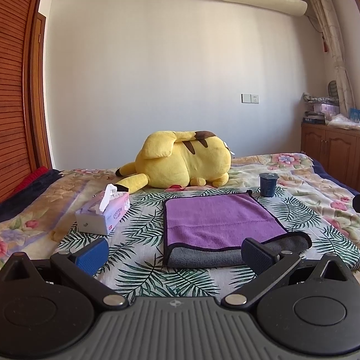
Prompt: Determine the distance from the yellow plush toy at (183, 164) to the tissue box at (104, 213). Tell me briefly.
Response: 39.3 centimeters or so.

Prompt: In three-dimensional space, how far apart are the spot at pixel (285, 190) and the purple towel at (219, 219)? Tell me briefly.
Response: 32.2 centimeters

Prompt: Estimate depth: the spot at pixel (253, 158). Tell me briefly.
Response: That's 103.5 centimeters.

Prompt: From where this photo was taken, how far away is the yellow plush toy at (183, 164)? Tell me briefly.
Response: Close to 74.5 centimeters.

